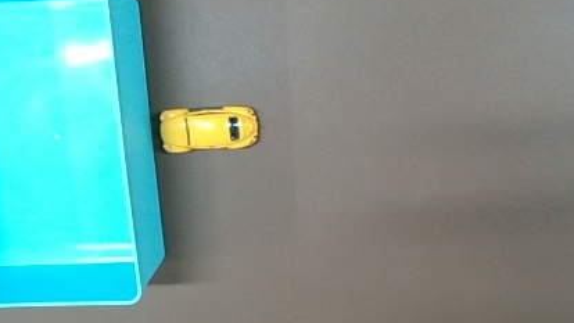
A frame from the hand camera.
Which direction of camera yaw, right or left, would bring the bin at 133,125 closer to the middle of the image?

left

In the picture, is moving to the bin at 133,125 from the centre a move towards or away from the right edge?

away from

